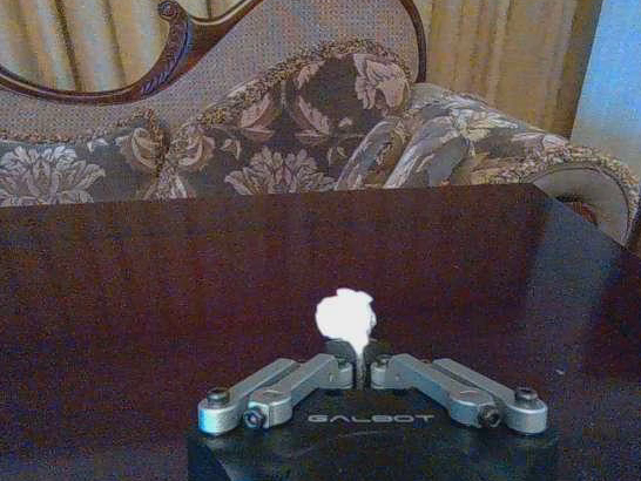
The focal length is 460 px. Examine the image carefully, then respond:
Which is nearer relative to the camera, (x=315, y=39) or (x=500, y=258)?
(x=500, y=258)

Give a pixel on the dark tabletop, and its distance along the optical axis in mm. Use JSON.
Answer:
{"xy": [140, 311], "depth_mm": 276}

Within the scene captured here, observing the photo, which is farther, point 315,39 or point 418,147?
point 315,39

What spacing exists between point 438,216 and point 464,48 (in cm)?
196.5

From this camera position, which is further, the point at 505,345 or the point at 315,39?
the point at 315,39

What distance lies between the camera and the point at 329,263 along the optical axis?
32.6 centimetres

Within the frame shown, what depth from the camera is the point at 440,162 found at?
0.80 meters

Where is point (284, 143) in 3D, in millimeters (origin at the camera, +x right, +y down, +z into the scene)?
(-98, -270, 1283)

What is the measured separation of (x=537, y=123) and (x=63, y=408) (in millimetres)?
2446

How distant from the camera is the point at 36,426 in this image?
203 millimetres

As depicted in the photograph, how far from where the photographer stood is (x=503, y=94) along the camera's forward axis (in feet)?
7.08

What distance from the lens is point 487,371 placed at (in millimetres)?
232

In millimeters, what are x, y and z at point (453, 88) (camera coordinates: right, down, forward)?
(635, -724, 2165)

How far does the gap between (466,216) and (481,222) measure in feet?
0.05

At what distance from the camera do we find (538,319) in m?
0.27

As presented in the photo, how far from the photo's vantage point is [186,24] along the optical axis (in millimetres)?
1410

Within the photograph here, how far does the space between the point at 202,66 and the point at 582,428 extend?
1473mm

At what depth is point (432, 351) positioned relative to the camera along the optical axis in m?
0.24

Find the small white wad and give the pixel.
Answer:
(348, 316)
